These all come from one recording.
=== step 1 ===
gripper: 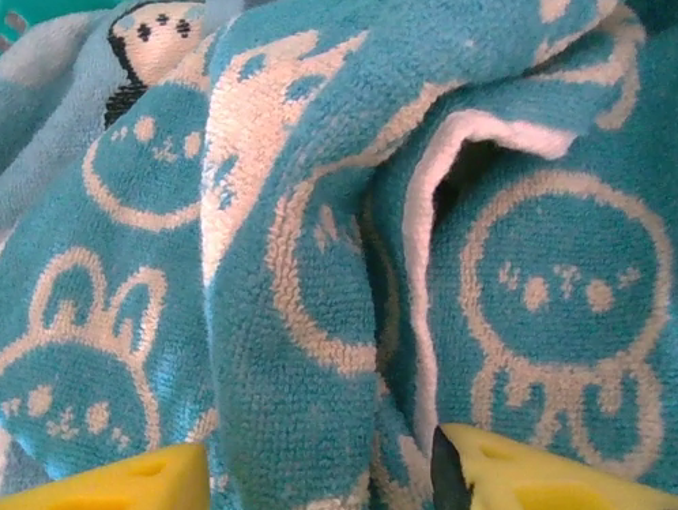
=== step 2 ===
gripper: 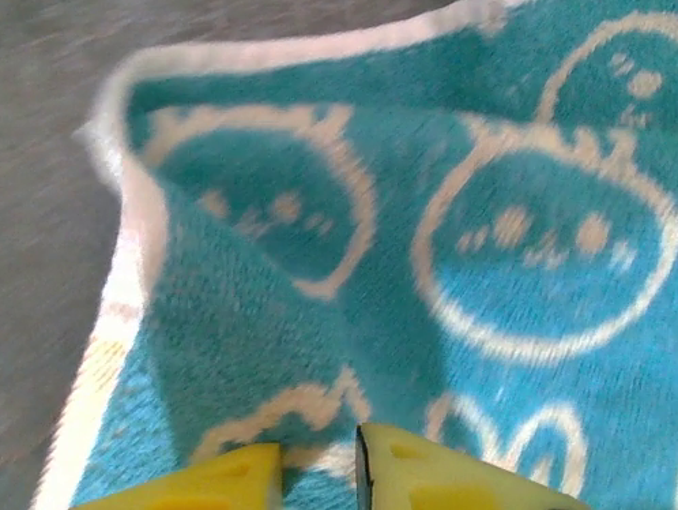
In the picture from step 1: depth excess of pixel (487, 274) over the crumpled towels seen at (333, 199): 25 mm.
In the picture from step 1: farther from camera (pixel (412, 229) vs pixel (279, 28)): Pixel (279, 28).
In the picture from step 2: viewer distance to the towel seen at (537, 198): 107 mm.
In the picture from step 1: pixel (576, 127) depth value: 108 mm.
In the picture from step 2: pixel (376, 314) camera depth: 106 mm.
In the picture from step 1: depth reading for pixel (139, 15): 177 mm.
